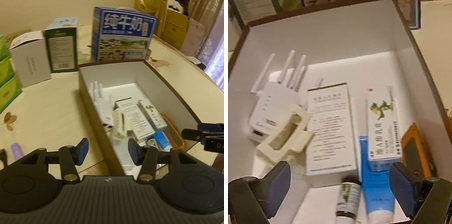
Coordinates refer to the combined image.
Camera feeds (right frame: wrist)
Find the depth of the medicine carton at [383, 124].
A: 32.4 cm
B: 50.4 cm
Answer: A: 32.4 cm
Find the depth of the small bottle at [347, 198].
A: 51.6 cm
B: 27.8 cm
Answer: B: 27.8 cm
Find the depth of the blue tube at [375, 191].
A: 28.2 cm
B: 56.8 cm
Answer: A: 28.2 cm
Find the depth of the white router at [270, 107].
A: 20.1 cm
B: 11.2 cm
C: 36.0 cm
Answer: C: 36.0 cm
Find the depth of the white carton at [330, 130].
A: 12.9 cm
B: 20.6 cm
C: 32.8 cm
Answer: C: 32.8 cm
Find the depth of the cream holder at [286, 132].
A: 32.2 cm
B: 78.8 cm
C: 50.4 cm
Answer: A: 32.2 cm
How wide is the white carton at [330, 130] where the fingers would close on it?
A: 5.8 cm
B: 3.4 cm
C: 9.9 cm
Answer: A: 5.8 cm
